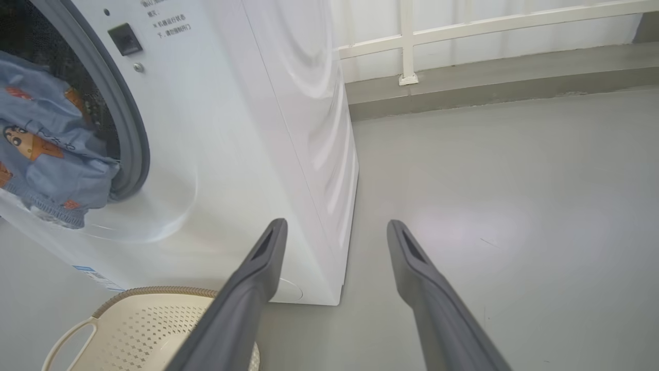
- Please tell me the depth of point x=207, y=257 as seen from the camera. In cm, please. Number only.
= 38.0
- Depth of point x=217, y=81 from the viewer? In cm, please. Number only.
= 18.9
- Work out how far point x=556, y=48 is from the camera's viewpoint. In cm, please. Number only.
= 88.2
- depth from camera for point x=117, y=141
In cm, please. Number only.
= 29.6
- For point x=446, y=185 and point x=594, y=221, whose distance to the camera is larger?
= point x=446, y=185
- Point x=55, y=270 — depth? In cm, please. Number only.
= 69.4
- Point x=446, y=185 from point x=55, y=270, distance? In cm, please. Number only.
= 111.6
